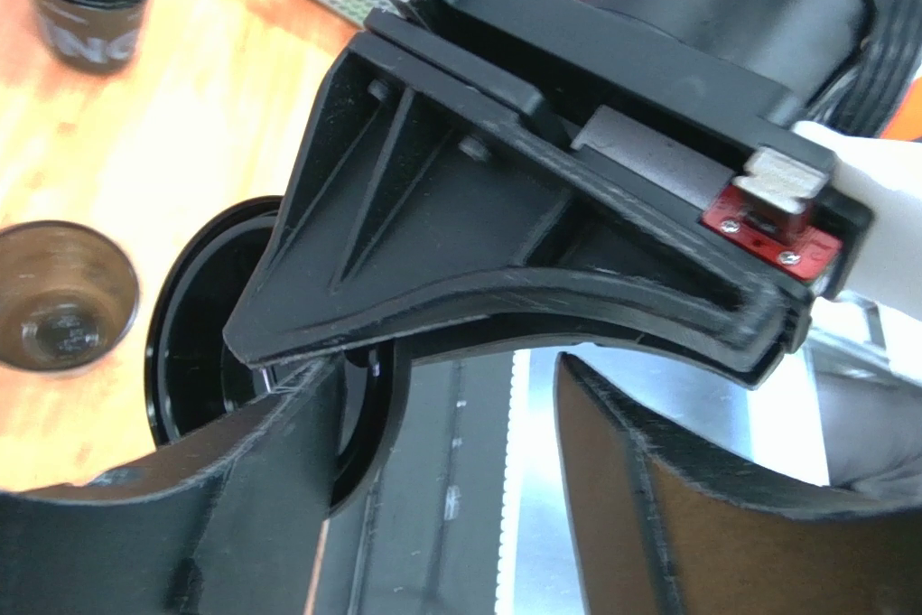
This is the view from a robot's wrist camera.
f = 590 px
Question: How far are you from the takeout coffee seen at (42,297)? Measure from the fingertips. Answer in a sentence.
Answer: The gap from the gripper tips to the takeout coffee seen at (42,297) is around 37.2 centimeters.

